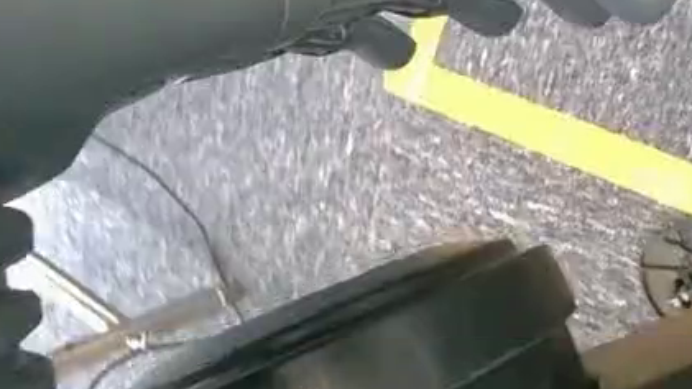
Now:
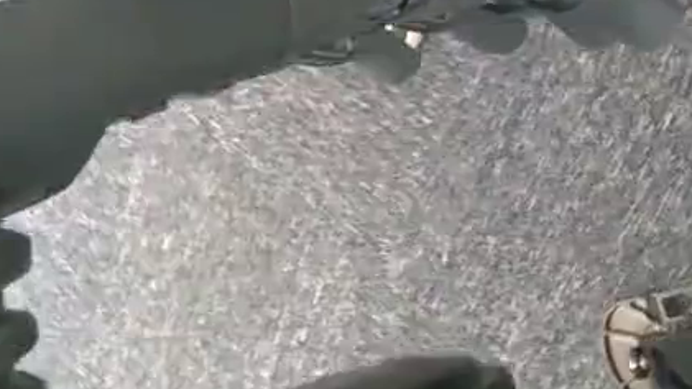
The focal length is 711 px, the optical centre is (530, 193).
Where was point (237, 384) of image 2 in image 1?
out of view
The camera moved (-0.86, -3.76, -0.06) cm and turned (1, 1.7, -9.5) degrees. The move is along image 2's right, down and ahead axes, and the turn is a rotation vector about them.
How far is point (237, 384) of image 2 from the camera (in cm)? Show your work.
In image 1: out of view, so can't triangulate
Depth by eye ~ 75.3 cm
